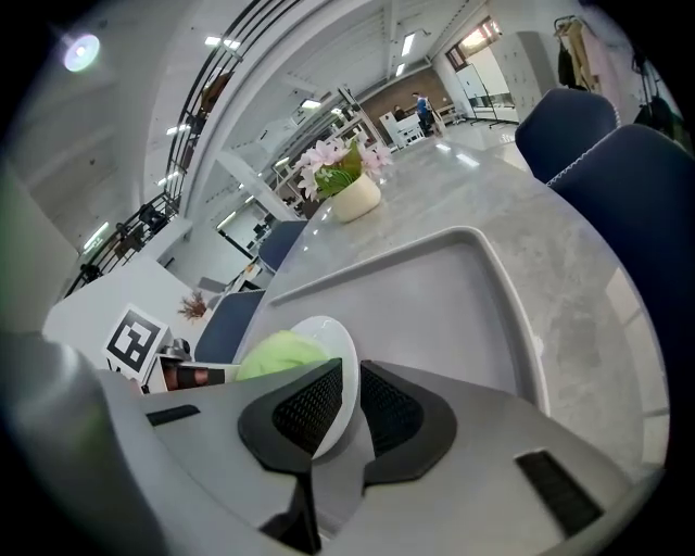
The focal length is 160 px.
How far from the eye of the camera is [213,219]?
3.532 meters

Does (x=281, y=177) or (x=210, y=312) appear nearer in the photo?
(x=210, y=312)

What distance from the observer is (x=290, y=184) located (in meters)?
2.860

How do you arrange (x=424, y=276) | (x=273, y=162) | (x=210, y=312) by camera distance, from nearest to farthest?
(x=424, y=276) < (x=210, y=312) < (x=273, y=162)

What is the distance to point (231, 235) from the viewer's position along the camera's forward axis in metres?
4.088

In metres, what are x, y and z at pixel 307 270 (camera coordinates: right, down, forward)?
(-0.097, -0.026, 0.378)

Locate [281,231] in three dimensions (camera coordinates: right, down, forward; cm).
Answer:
(-33.4, -24.9, 75.9)

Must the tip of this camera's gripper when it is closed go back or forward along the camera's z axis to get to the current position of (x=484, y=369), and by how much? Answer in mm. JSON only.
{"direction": "back", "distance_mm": 23}

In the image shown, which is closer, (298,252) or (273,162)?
(298,252)

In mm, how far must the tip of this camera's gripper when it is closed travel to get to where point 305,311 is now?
159

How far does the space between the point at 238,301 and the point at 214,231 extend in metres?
4.924

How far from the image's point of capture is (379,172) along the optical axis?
14.50 inches

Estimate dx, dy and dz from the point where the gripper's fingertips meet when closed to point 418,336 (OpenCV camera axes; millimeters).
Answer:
(65, -8, 21)

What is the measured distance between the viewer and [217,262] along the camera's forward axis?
12.360 feet

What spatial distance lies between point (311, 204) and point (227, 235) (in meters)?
3.664

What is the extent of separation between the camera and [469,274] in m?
0.125

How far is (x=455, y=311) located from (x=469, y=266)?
0.045 m

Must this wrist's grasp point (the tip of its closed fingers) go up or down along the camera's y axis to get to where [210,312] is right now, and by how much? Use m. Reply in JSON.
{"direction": "down", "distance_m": 0.157}

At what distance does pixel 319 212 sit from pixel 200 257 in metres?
4.648

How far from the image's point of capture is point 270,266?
629 mm

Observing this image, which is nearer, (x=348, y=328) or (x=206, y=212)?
(x=348, y=328)

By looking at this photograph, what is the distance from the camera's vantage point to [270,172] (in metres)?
2.675

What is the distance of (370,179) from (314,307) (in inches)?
13.02

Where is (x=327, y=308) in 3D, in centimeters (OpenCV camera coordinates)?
(-3.0, 3.7, 22.2)

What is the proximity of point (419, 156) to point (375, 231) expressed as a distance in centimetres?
39.8

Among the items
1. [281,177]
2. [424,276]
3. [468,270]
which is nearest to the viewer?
[468,270]

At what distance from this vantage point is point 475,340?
0.097 m
